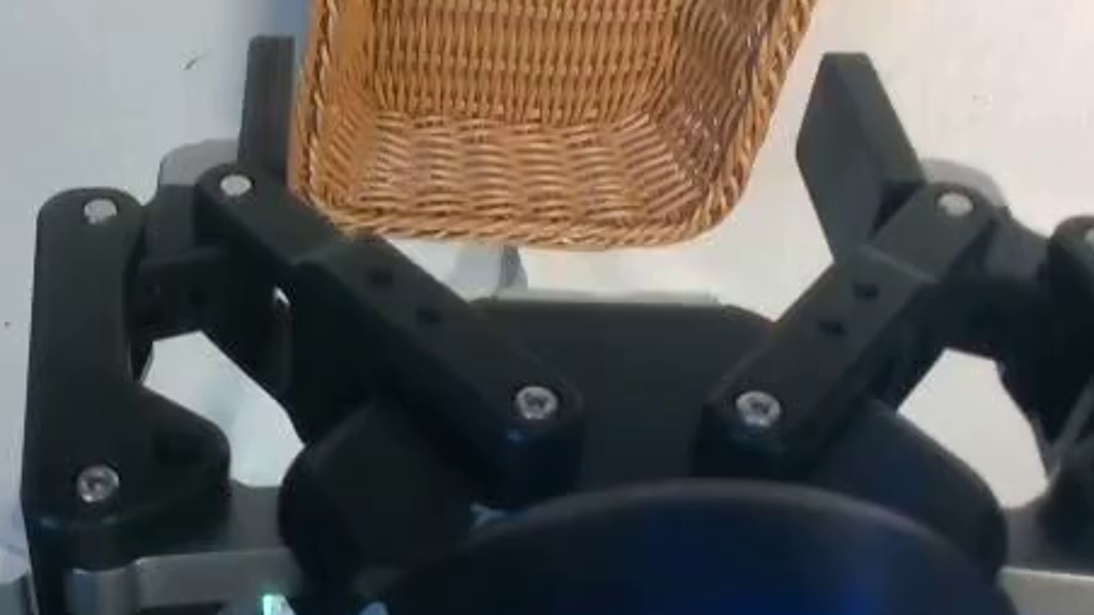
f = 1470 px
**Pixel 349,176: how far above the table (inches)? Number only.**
1.8

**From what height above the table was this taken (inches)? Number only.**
20.7

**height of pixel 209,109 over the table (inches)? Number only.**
0.0

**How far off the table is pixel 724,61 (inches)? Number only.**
1.3

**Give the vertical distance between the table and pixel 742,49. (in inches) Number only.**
1.7

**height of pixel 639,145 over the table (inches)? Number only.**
0.7

